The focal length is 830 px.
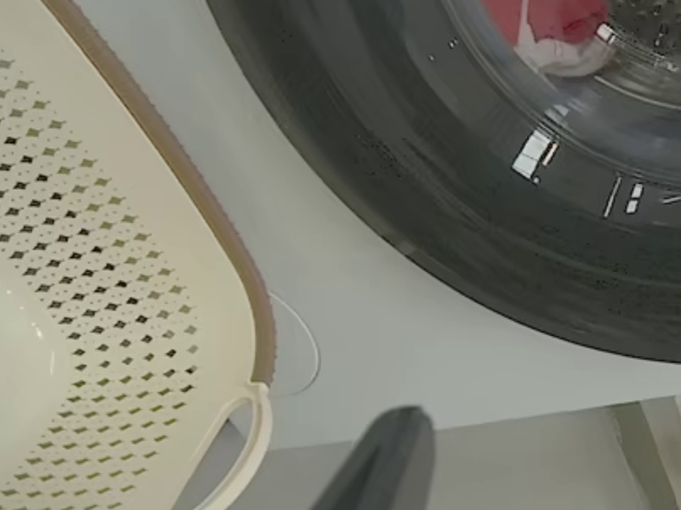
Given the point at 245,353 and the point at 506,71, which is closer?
the point at 506,71

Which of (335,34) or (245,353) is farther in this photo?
(245,353)

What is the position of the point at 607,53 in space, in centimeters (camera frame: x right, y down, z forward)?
(15.4, -12.2, 48.0)

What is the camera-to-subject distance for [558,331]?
471mm

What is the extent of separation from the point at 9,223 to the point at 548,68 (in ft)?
1.11

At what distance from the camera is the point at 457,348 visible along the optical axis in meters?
0.56

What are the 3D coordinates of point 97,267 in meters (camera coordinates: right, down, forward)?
(-0.143, 0.011, 0.587)

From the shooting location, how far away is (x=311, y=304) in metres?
0.59

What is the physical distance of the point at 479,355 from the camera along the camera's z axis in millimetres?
559

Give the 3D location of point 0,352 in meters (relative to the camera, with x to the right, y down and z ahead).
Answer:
(-0.198, 0.062, 0.586)

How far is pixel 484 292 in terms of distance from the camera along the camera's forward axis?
1.549 feet

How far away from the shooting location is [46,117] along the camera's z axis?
0.54 metres

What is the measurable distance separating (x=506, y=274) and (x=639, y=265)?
0.247ft

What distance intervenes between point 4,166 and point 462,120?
0.903ft

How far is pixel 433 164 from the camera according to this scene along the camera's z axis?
0.45 m

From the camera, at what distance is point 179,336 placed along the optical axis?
57.9 centimetres

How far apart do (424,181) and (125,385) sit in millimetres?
251

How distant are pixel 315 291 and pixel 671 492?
1.34 meters

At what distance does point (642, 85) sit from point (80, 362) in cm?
40.0

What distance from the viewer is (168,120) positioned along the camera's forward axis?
0.55m
